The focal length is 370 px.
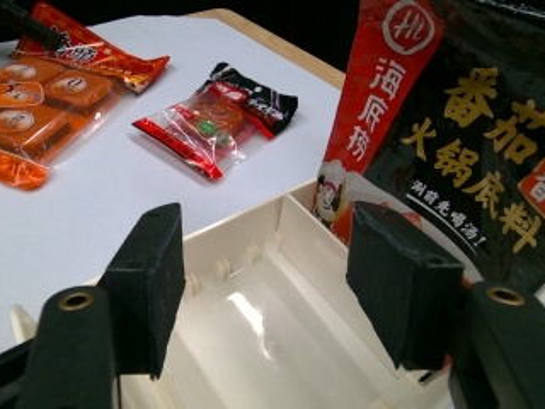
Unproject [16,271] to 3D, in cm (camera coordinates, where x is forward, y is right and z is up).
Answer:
(24.4, -18.1, -4.8)

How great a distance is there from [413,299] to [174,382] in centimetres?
18.1

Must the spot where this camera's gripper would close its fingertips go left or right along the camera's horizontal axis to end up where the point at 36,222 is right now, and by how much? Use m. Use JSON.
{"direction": "left", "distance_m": 0.184}

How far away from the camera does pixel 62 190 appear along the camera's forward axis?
30.2cm

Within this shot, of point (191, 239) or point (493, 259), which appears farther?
point (191, 239)

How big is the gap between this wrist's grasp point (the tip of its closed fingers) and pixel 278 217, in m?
0.154

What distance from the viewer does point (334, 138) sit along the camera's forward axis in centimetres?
24.2

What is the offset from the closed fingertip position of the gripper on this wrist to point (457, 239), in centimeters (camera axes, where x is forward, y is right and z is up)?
(6.3, 8.5, -0.9)

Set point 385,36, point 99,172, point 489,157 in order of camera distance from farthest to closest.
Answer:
point 99,172 → point 385,36 → point 489,157

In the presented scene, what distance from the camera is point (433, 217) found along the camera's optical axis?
0.604ft

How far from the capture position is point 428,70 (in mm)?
181

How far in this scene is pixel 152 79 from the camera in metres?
0.436

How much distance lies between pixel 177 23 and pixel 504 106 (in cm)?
54.9

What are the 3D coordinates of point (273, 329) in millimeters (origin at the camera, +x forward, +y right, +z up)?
(244, 0, -82)

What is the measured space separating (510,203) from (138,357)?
14.6cm

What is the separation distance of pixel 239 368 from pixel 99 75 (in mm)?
355

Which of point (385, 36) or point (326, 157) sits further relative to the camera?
point (326, 157)

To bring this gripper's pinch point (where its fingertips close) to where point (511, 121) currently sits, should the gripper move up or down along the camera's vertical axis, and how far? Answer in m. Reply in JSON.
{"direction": "up", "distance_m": 0.038}

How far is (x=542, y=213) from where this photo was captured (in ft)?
0.455

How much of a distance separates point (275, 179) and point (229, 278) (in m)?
0.117

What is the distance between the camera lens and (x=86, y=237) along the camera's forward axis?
272 mm

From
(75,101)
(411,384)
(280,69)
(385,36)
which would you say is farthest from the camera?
(280,69)

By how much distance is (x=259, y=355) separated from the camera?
231 millimetres

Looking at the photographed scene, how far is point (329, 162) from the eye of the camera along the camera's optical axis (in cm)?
25.1

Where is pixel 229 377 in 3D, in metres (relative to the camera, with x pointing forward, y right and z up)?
(0.219, -0.026, -0.103)

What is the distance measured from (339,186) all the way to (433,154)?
6.9 cm

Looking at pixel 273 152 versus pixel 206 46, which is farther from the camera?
pixel 206 46
